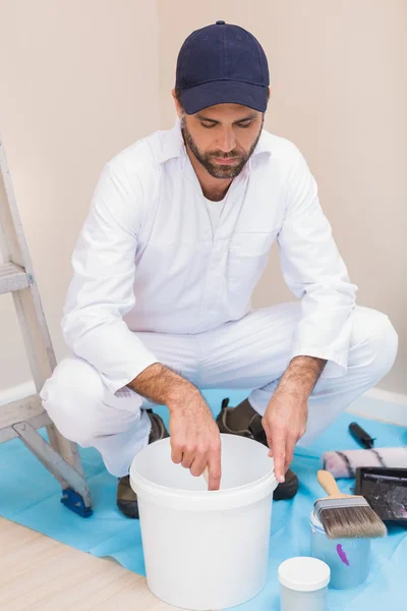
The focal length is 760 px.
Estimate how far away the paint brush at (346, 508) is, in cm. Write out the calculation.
Edges: (319, 470), (372, 538)
Physical span across the line of sight ≈ 15.5 cm
Span in the image = √((372 - 319)² + (538 - 470)²) = 86 px
Distance = focal length × physical span / span in the image = 760 × 15.5 / 86 = 137.0 cm
